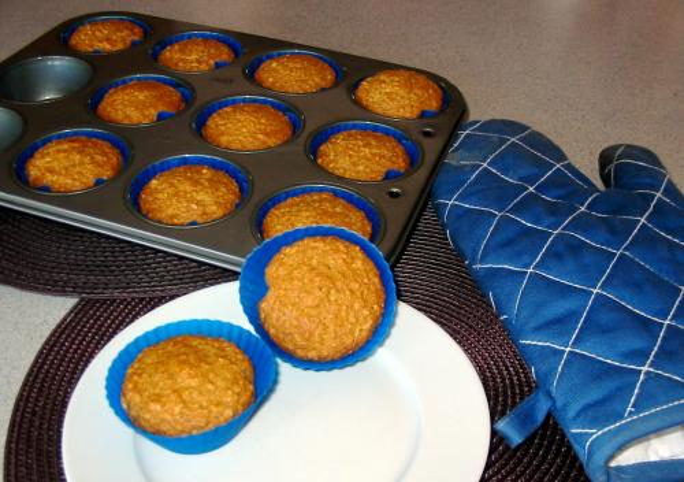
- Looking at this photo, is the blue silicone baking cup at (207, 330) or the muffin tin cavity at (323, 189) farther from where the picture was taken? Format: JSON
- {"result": "muffin tin cavity"}
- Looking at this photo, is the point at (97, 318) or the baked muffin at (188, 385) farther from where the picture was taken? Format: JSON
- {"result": "point at (97, 318)"}
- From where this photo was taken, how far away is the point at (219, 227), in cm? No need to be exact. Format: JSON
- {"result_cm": 53}
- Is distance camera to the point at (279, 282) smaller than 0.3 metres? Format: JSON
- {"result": false}
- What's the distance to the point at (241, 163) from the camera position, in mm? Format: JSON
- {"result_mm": 586}
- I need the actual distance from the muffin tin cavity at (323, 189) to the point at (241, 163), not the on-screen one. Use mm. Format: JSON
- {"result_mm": 51}
